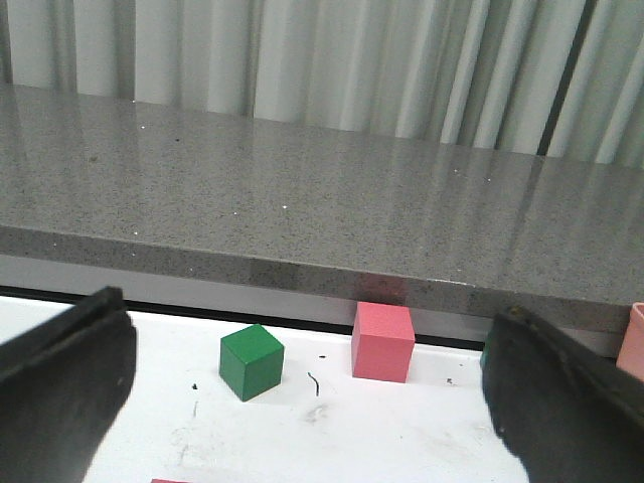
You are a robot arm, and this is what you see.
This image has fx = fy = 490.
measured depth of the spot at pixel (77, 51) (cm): 109.0
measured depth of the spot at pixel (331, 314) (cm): 60.6
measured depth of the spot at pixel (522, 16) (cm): 101.5
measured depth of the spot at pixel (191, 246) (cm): 57.8
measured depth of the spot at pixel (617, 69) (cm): 106.5
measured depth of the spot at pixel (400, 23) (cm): 104.7
